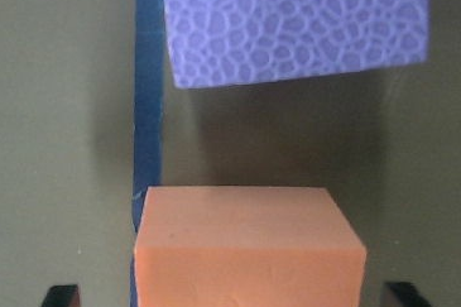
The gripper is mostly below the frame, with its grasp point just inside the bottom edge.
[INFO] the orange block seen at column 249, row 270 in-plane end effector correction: Right 0.2 inches, then up 0.5 inches.
